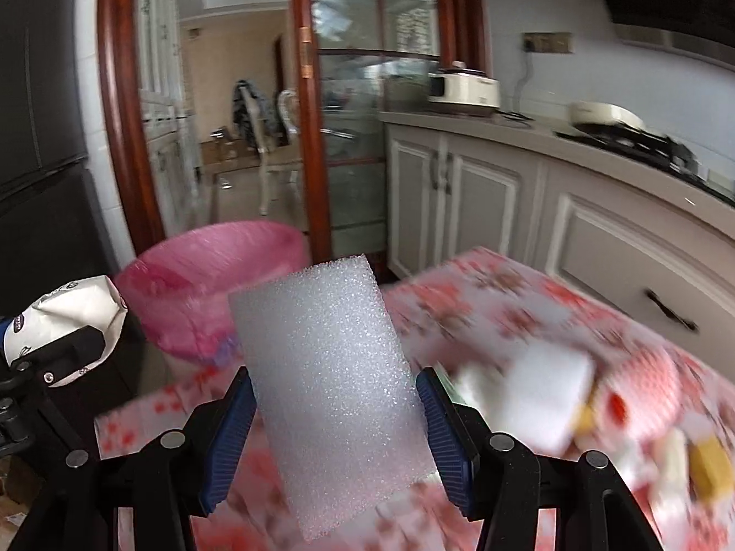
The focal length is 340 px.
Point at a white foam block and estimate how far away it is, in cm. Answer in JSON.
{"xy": [546, 396], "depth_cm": 19.0}
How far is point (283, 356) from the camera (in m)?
0.114
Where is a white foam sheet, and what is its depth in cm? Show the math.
Location: (331, 396)
Edge pixels: (263, 418), (412, 373)
Span in pixels = sqrt((412 - 263)^2 + (418 - 373)^2) = 156 px
Real span ≈ 5.4 cm
Depth = focal length * real span / span in pixels = 340 * 5.4 / 156 = 11.8 cm
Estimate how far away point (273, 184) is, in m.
2.691
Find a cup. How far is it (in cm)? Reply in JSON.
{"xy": [61, 330], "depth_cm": 13.1}
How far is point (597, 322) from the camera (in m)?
0.351
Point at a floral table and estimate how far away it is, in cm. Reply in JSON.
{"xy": [546, 539], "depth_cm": 15.7}
